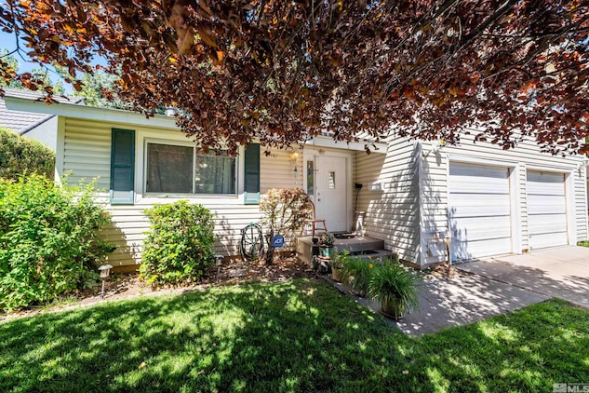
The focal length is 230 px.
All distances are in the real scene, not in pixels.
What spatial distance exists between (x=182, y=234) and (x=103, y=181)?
6.87ft

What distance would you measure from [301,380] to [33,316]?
359cm

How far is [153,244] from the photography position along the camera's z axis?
402 cm

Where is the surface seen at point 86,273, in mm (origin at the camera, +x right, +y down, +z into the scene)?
(-3442, 1264, 3772)

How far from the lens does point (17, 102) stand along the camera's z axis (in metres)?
3.56

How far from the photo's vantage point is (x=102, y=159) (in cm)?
457

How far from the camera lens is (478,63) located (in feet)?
7.17

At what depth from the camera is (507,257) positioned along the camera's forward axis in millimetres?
6112

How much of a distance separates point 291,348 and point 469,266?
16.5ft

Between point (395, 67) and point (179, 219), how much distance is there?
404cm

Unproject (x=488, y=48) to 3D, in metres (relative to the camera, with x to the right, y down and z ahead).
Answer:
(1.93, -1.47, 2.29)

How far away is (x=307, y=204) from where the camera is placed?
18.4 feet

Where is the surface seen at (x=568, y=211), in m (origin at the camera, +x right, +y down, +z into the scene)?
(9.08, 0.50, 7.69)

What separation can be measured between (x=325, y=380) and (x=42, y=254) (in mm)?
4095

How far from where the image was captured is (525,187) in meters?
6.72

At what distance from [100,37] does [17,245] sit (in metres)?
3.34

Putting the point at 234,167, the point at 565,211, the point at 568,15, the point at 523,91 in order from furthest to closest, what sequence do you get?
the point at 565,211 → the point at 234,167 → the point at 523,91 → the point at 568,15

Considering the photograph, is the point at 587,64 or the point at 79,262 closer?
the point at 587,64

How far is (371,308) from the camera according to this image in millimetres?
3308

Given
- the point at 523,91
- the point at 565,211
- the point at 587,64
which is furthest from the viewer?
the point at 565,211

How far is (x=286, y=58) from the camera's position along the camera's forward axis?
6.98ft

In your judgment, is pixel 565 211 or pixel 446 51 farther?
pixel 565 211

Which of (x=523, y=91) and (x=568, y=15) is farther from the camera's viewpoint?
(x=523, y=91)
